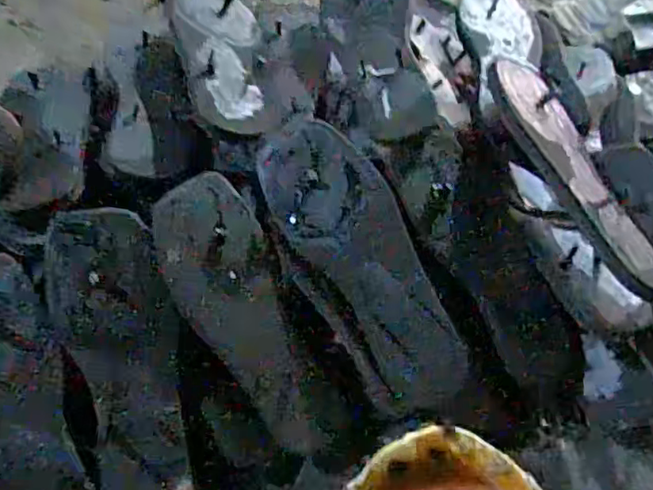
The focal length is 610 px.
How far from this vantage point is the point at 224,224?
50.3cm

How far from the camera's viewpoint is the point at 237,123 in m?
0.51

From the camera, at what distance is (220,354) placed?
0.50 meters

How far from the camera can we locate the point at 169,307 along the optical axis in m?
0.49

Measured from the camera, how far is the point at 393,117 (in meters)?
0.52

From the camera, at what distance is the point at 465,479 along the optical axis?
42.9cm

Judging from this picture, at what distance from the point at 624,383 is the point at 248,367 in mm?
317

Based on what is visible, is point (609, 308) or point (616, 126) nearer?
point (609, 308)

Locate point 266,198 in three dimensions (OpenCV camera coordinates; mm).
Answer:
(-50, -39, 512)

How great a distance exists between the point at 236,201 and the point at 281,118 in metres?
0.09

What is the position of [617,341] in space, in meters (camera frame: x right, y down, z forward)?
(0.245, 0.081, 0.512)

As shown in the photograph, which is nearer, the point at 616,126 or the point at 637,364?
the point at 637,364

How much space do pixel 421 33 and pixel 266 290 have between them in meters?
0.35

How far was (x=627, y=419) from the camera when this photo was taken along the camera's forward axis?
51.4 centimetres

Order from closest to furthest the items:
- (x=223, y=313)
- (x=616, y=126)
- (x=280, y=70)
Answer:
(x=223, y=313) → (x=280, y=70) → (x=616, y=126)

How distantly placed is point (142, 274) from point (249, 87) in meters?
0.19

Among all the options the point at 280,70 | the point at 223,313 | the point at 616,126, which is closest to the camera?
the point at 223,313

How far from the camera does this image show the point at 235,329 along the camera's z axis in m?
0.50

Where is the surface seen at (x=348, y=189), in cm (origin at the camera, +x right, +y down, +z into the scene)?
(1.8, -4.8, 52.1)

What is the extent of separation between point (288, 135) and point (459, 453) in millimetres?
286

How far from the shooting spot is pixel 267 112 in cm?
53.3

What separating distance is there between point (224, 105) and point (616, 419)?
0.42 meters
